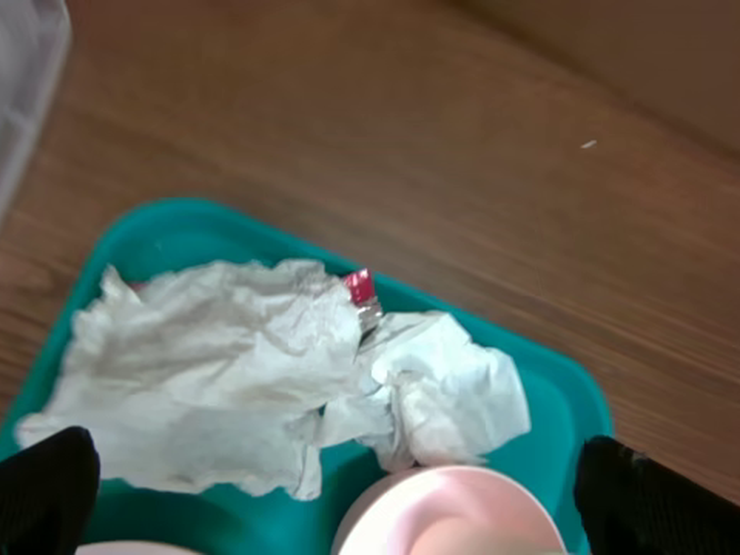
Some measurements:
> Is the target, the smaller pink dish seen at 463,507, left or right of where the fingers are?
Right
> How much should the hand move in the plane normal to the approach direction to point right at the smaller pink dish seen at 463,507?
Right: 6.4 centimeters, down: 14.6 centimeters
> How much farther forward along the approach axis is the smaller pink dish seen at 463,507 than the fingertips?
10.7 centimeters
